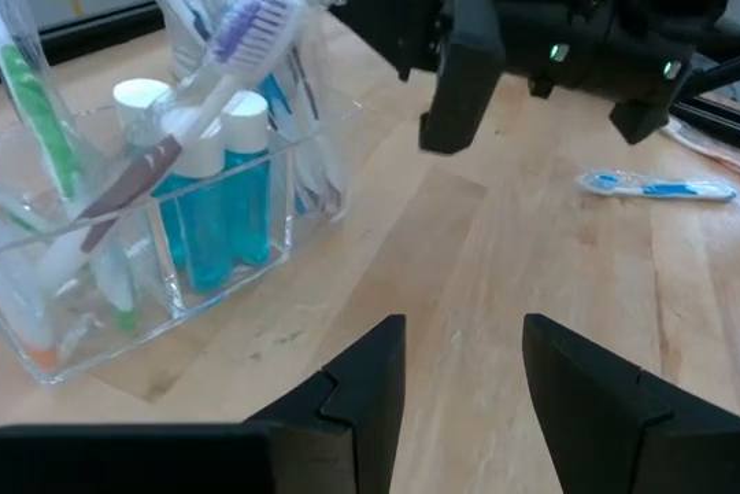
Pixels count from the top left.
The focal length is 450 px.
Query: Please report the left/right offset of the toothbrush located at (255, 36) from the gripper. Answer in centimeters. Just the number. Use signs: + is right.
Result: -5.6
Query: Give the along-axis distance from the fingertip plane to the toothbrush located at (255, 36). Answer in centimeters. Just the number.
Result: 3.7
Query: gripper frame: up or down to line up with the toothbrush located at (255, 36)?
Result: up
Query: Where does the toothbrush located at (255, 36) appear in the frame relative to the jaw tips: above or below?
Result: above
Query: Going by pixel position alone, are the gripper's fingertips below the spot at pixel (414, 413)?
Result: no
